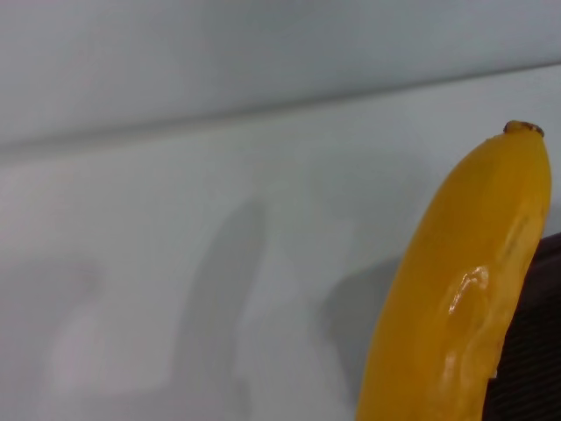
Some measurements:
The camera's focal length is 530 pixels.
the surface at (338, 187) distance from the surface at (326, 241)	5 centimetres
the surface at (326, 241) camera depth	40 centimetres
the surface at (338, 187) z distance from camera	43 centimetres
